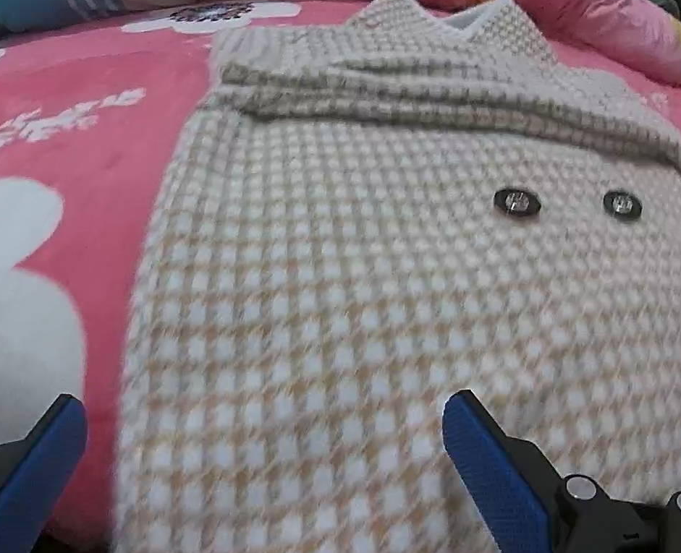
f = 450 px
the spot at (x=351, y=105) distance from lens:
278 mm
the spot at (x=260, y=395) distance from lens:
148 mm
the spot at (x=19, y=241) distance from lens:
183 mm
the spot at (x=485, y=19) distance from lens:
456 mm
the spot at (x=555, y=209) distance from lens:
231 mm
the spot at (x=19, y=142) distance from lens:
249 mm
